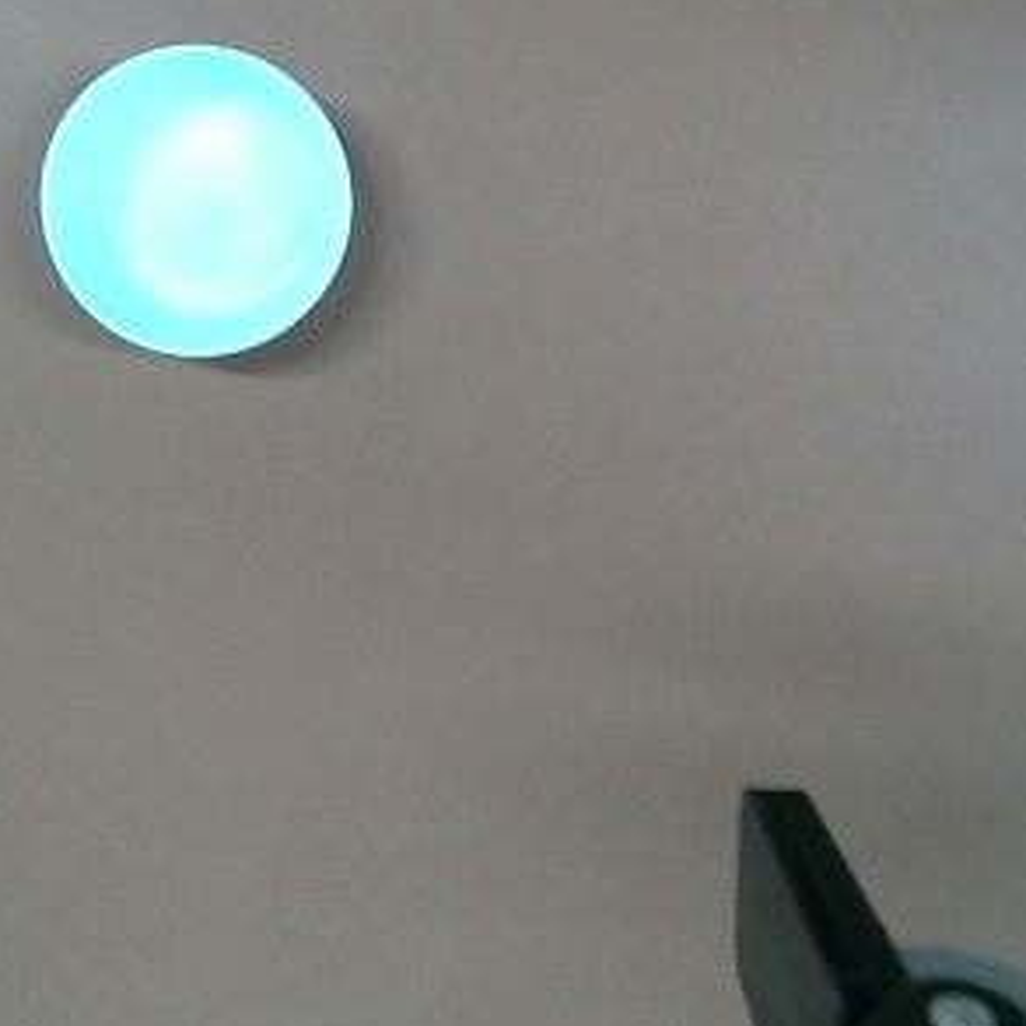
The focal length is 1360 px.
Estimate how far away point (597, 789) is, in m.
0.585
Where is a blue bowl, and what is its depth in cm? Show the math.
Position in the image: (197, 197)
Endpoints: (43, 201), (351, 201)
Apparent span = 351 - 43 = 308 px
Real span ≈ 12.2 cm
Distance = focal length * real span / apparent span = 1360 * 12.2 / 308 = 53.9 cm
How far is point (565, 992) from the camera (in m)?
0.590
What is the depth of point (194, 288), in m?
0.562
